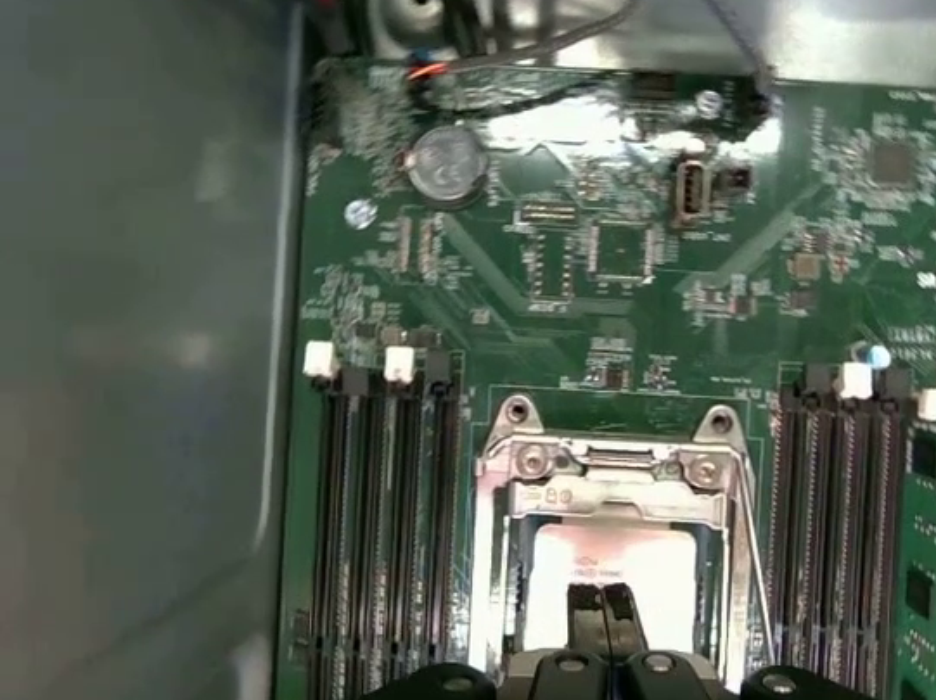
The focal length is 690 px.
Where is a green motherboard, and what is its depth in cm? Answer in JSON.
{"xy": [616, 258], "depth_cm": 18.9}
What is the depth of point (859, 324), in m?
0.188
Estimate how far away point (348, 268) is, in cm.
19.0
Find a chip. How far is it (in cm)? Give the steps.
Location: (893, 156)
Opposite edges: (871, 164), (914, 164)
Apparent span = 914 - 871 = 43 px
Real span ≈ 1.2 cm
Depth = focal length × real span / apparent span = 690 × 1.2 / 43 = 19.3 cm
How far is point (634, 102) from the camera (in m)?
0.190
